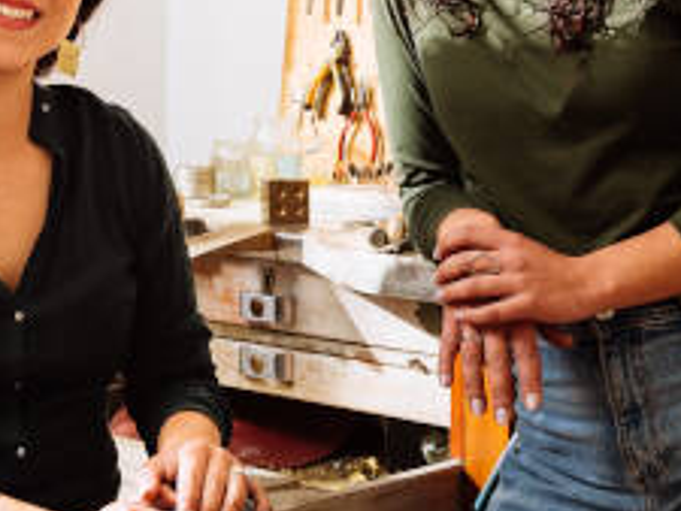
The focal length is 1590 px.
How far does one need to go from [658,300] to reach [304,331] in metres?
0.79

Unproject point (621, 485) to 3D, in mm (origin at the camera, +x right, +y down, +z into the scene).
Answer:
(262, 214, 1536)

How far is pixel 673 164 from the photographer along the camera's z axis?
1473mm

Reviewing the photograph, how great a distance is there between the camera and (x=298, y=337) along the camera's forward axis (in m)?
2.19

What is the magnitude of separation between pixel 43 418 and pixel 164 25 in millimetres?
1690

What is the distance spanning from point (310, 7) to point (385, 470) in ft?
2.63

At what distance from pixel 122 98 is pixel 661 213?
5.47ft

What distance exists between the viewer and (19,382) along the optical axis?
1393 millimetres

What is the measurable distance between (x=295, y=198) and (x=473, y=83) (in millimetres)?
720

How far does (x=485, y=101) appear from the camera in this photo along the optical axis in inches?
59.8

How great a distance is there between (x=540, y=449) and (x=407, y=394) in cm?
49

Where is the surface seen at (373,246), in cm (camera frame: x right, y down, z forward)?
(4, -1, 204)

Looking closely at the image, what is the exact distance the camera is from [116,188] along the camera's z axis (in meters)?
1.49

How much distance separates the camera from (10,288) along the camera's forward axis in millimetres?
1403

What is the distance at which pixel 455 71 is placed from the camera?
5.03 ft

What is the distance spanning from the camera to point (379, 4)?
1.63m

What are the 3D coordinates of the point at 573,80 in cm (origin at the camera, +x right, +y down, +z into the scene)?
(21, -16, 146)

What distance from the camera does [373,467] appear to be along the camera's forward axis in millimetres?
2263
